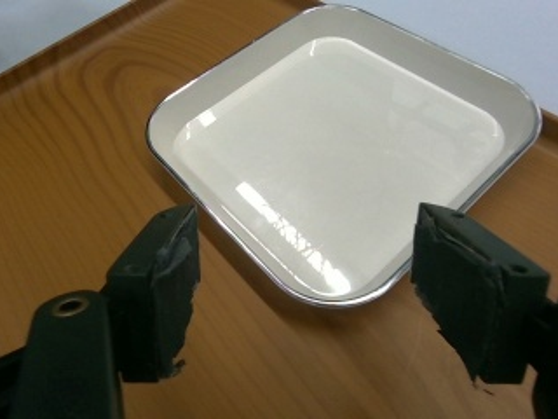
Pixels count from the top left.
Input: How far is pixel column 374, row 238 located from the dish at column 342, row 149? Round it. Don't use digits.
Output: Five centimetres.
Input: What's the distance from my viewpoint to pixel column 124, row 56? Round it. Don't use digits.
Output: Twenty-six centimetres.
Input: What distance is pixel column 374, row 238 from the camera at? Round it. Don't use digits.
Output: Seventeen centimetres.
Input: Please report the distance between the lens and the dish at column 342, row 149. Round it. Don't use digits.
Output: Twenty centimetres.
Input: Depth of pixel column 321, row 180 from the viewer? Round it. Don't use digits.
Output: Nineteen centimetres.
Input: What's nearer the camera in this picture, pixel column 394, row 37 or pixel column 508, row 109?
Output: Pixel column 508, row 109.
Input: At what distance from the camera does pixel column 347, row 107 appear? Round it. Don't use digits.
Output: Twenty-one centimetres.
Input: How far into the scene is pixel column 67, row 247, counting from the camera? Round it. Don't use digits.
Output: Nineteen centimetres.
